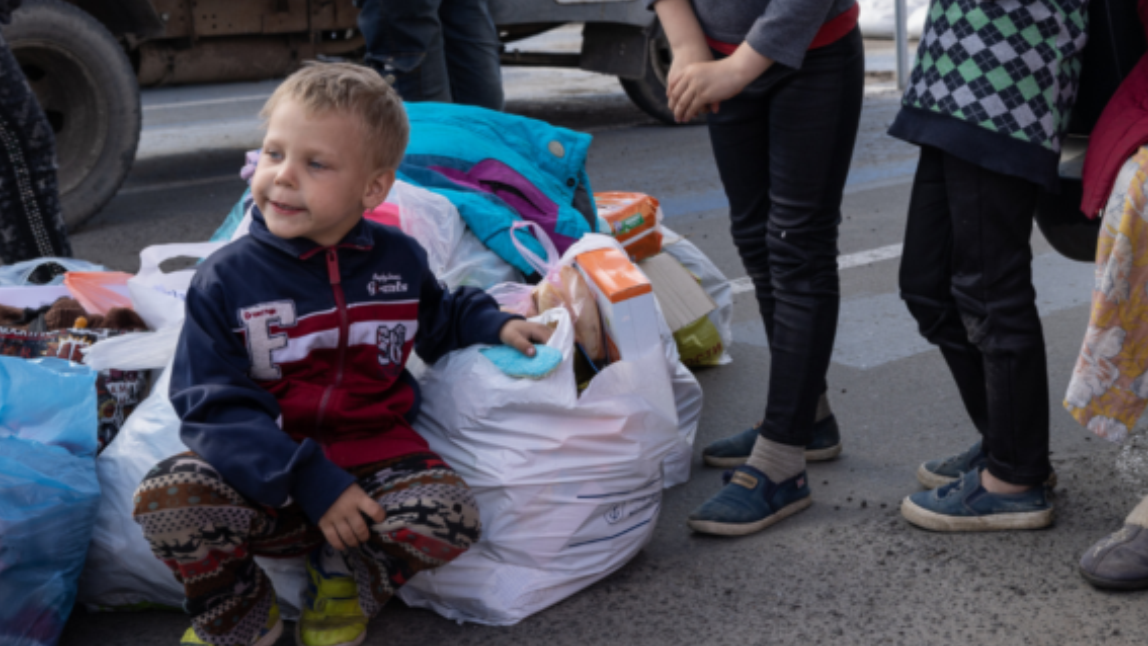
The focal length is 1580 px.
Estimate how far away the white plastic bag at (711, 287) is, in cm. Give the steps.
Endpoints: (659, 226), (729, 364)
Real size ≈ 40.6 cm
Size in the image = √((729 - 659)² + (364 - 226)²) = 155 px
Distance from the camera = focal length × real size / size in the image = 1580 × 40.6 / 155 = 413.9 cm
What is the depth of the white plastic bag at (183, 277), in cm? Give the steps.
Endpoints: (132, 296), (225, 241)
Real size ≈ 22.9 cm
Size in the image = √((225 - 132)² + (296 - 241)²) = 108 px
Distance from the camera = focal length × real size / size in the image = 1580 × 22.9 / 108 = 335.0 cm
